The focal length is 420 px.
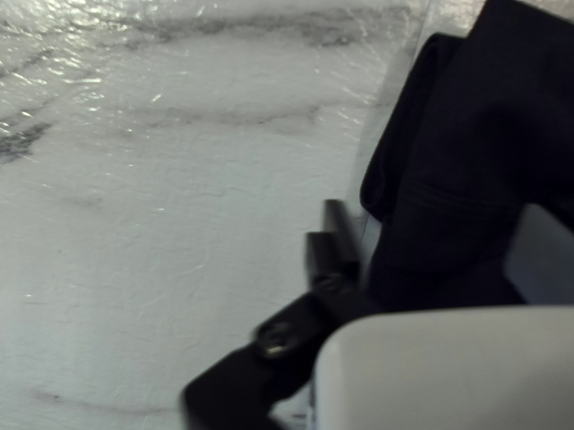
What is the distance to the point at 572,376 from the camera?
0.070m

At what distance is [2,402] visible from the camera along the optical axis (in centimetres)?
20.1

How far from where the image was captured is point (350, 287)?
0.111 meters

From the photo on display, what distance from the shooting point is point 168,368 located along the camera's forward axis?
0.203 metres

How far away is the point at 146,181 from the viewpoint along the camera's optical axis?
180 mm

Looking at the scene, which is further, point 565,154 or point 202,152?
point 202,152

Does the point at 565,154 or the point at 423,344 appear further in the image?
the point at 565,154

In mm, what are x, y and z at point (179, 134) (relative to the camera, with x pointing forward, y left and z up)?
(177, 46, 34)

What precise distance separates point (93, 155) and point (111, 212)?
0.026 metres

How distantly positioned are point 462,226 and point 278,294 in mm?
88

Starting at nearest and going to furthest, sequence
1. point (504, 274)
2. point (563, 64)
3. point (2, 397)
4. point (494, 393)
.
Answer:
point (494, 393) < point (563, 64) < point (504, 274) < point (2, 397)

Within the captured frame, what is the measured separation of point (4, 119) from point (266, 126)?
11.0 centimetres

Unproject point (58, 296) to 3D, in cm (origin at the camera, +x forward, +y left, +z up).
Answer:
(19.0, 10.7, -3.8)

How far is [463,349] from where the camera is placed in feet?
0.244

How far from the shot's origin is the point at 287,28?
17.0 centimetres

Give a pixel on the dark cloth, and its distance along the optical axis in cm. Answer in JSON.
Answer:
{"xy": [542, 127], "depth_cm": 13.8}

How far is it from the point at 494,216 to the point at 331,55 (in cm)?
8.8

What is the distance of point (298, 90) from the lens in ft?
0.578
